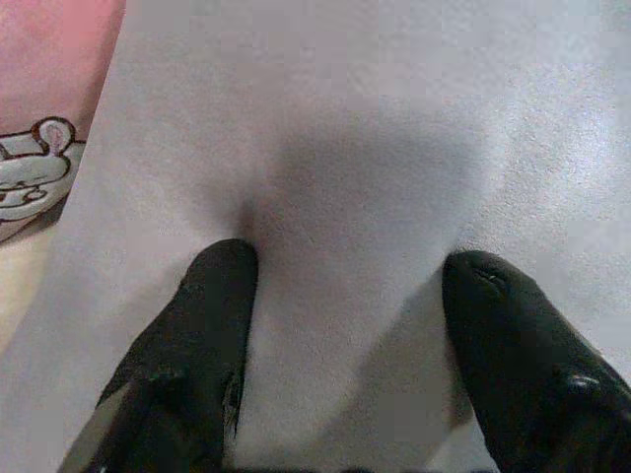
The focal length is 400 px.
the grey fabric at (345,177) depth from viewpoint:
9 cm.
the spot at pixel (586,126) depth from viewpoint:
9 cm.
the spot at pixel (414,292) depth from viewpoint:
9 cm.
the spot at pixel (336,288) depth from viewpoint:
9 cm.
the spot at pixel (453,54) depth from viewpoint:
9 cm.
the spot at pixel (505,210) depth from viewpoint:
10 cm.
